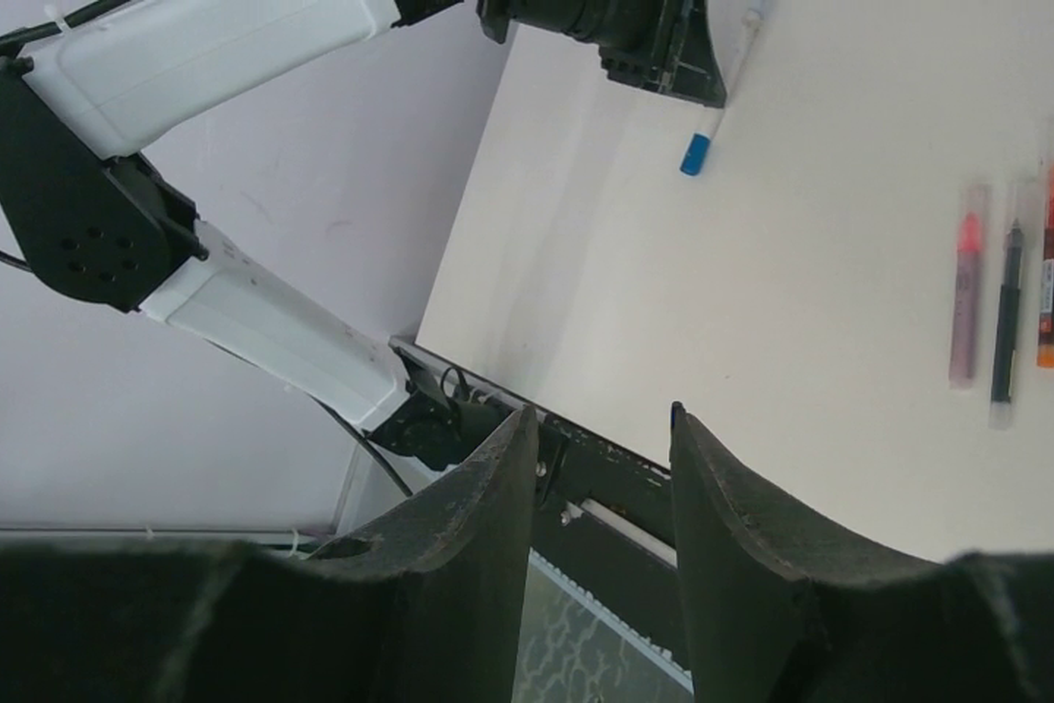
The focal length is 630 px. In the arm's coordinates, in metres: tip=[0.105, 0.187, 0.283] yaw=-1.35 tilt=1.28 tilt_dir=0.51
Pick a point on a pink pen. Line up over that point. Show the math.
Pink pen: pixel (972, 226)
Where the gripper would land: (953, 484)
Error right in the image ~ 0.031 m
Error up in the image ~ 0.150 m
Image right, in the arm's axes = (cos(yaw), sin(yaw)) = (cos(-1.35), sin(-1.35)) = (0.219, -0.976)
Image up, in the arm's axes = (-sin(yaw), cos(yaw)) = (0.976, 0.219)
Move = error right * image right + error up * image up = 0.031 * (0.219, -0.976) + 0.150 * (0.976, 0.219) = (0.153, 0.003) m
Target = tip + move = (0.105, 0.187) + (0.153, 0.003) = (0.258, 0.190) m
Distance to move = sqrt(0.153**2 + 0.003**2) = 0.153 m
Lined up already (within 0.02 m)? 0.153 >= 0.02, so no
